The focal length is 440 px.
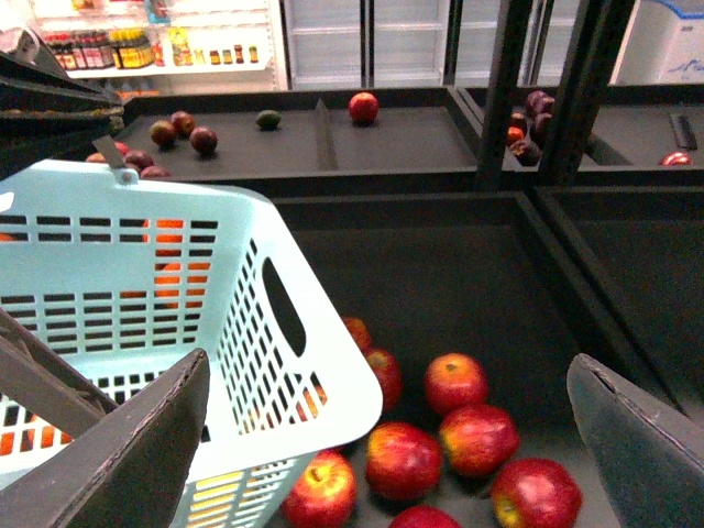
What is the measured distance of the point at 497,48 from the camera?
2.544ft

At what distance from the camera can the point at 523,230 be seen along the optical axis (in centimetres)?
87.3

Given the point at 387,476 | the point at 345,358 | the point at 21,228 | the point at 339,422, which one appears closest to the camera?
the point at 339,422

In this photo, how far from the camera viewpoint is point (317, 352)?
0.289 meters

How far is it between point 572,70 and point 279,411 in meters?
0.806

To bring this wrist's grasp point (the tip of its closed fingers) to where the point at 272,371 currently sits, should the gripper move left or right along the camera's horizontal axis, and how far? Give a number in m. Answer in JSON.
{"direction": "left", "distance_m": 0.079}

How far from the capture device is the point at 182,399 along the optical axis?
85 millimetres

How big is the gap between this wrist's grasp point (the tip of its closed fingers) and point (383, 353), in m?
0.419

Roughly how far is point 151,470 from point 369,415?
0.168 meters

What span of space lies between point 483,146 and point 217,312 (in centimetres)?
64.8

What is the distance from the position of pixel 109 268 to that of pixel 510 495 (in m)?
0.427

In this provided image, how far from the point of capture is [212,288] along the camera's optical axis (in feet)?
1.466

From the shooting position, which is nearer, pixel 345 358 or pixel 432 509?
pixel 345 358

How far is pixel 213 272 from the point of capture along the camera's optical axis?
1.440 feet

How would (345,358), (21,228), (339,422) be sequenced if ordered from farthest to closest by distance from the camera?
1. (21,228)
2. (345,358)
3. (339,422)

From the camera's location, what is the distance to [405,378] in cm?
56.5

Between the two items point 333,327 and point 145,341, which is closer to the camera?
point 333,327

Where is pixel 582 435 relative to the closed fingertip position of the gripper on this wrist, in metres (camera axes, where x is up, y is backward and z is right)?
(-0.014, 0.005, 0.043)

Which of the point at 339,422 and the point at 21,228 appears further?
the point at 21,228

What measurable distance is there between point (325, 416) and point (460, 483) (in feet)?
1.033

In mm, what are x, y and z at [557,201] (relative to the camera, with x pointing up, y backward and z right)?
(135, -870, 408)

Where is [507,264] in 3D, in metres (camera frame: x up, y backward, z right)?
(0.009, -0.842, 0.299)

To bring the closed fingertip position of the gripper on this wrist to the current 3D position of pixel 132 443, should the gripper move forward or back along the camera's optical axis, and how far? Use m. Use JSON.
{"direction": "back", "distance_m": 0.030}

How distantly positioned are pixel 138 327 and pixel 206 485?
0.273 meters

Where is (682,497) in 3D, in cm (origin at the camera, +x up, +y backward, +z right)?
(-3.7, -7.0, 5.3)

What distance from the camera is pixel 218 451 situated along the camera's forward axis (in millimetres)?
196

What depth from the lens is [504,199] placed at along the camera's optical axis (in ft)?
2.944
